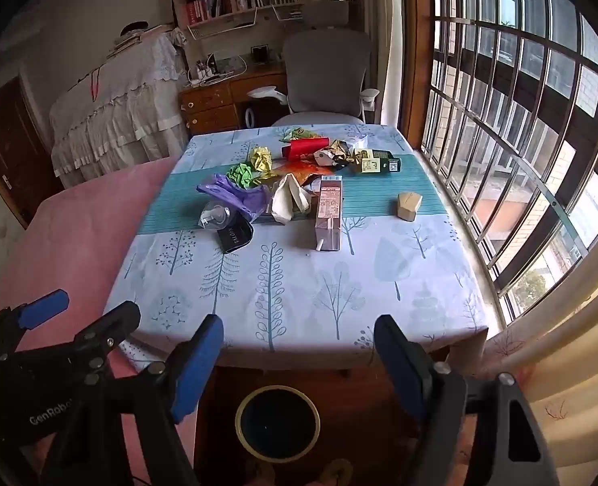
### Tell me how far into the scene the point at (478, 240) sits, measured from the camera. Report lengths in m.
0.741

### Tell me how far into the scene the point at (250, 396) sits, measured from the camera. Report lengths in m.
0.598

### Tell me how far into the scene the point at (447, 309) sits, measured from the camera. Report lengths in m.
0.299

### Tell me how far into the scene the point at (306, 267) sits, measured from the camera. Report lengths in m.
0.372

